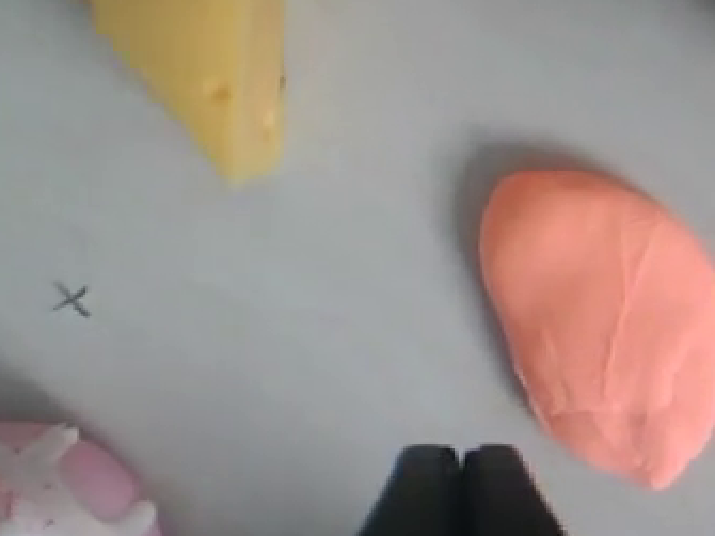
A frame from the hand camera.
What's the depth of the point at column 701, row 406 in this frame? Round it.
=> around 0.21 meters
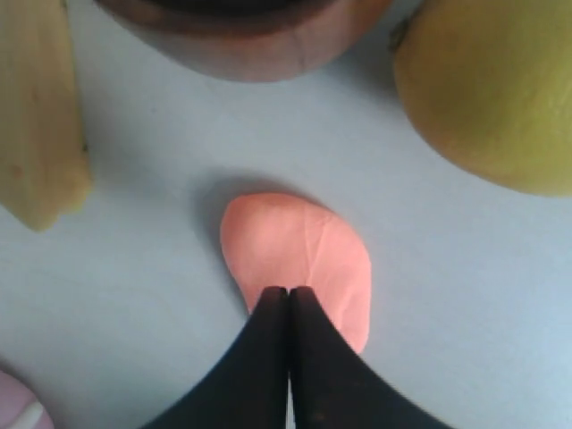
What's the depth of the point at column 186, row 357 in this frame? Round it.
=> around 0.17 meters
